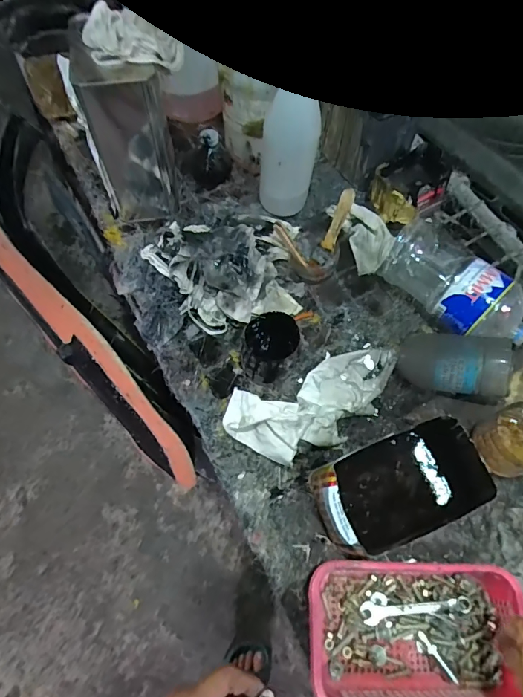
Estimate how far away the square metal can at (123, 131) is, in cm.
64.2
